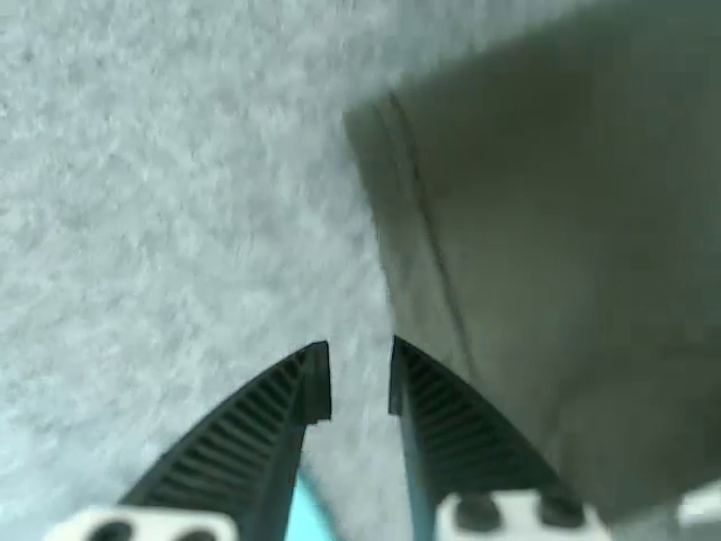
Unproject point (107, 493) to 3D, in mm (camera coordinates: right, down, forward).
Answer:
(-108, 95, 219)

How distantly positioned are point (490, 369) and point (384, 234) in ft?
0.207

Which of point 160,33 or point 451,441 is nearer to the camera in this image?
point 451,441

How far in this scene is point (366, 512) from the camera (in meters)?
0.203

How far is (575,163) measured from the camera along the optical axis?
0.571 feet

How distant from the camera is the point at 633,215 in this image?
0.174 meters

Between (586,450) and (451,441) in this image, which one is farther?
(586,450)

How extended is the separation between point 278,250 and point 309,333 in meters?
0.034

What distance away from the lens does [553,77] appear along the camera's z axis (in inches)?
6.73

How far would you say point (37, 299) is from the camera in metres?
0.212

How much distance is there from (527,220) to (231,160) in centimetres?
11.0

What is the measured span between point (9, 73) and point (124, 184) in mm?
64

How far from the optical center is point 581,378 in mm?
184

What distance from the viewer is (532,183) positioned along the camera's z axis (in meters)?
0.177

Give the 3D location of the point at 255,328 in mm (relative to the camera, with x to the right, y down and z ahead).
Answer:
(-41, 22, 199)

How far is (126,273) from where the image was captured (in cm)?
20.5

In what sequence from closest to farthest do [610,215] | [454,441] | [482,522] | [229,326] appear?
[482,522]
[454,441]
[610,215]
[229,326]

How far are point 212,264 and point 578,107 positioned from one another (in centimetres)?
14.3

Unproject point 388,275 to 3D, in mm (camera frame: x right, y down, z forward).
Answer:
(11, 2, 189)

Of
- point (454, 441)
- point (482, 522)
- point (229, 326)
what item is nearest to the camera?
point (482, 522)

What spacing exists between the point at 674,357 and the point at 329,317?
0.404ft

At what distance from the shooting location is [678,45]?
16.4 cm

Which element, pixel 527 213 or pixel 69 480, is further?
pixel 69 480
